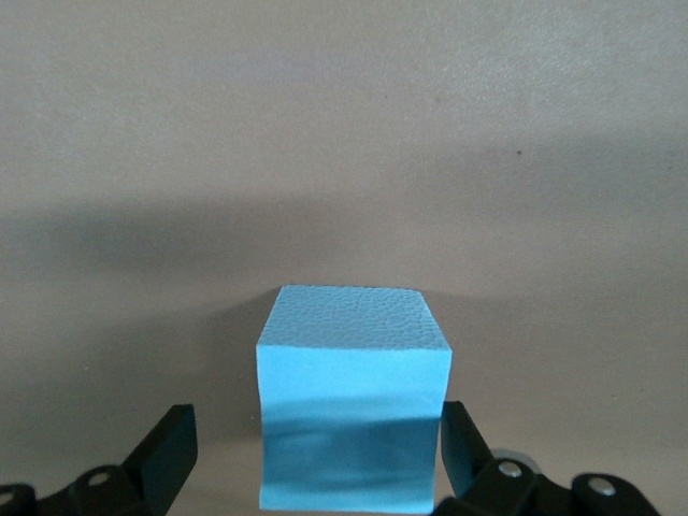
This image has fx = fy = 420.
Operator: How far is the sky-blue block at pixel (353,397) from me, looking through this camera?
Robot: I'd say 125 millimetres.
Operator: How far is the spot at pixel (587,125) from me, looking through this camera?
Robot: I'd say 162 millimetres.
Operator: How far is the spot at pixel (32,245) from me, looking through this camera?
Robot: I'd say 171 millimetres.
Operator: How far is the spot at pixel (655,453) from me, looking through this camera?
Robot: I'd say 203 millimetres.
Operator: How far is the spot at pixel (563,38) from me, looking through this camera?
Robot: I'd say 154 millimetres.
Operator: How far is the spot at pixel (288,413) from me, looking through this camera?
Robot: I'd say 126 millimetres.
